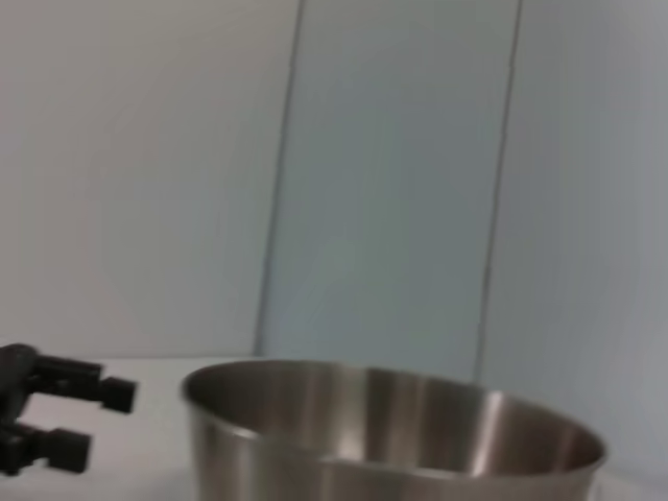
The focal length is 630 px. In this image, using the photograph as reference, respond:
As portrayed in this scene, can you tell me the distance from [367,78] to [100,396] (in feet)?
1.938

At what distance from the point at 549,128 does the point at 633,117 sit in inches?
3.37

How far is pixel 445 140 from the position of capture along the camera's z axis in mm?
752

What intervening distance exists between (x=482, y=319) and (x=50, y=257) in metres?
0.508

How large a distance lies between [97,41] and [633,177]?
61.2 cm

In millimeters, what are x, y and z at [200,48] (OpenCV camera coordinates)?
(-185, -269, 840)

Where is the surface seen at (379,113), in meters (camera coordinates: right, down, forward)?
(0.050, -0.181, 0.826)

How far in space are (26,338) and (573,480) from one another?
2.178 feet

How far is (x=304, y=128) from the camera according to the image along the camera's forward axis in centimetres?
92.1

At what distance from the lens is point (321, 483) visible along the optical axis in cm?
25.8

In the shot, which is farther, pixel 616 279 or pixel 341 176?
pixel 341 176

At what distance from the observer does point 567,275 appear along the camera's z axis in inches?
25.14

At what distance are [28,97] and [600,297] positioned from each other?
0.647 meters

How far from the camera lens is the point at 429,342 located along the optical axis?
749 millimetres

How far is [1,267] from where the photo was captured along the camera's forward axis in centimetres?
72.0

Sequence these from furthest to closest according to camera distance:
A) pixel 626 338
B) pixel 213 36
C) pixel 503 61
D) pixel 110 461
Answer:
pixel 213 36, pixel 503 61, pixel 626 338, pixel 110 461

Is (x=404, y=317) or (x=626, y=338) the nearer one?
(x=626, y=338)

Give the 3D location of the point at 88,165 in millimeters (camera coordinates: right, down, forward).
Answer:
(-304, -104, 766)

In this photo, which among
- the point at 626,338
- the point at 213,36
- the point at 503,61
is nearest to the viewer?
the point at 626,338

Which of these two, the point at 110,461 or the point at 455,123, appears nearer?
the point at 110,461

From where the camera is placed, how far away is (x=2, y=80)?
698 millimetres

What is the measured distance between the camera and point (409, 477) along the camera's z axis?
0.825ft

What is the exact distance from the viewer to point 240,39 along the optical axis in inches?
34.42
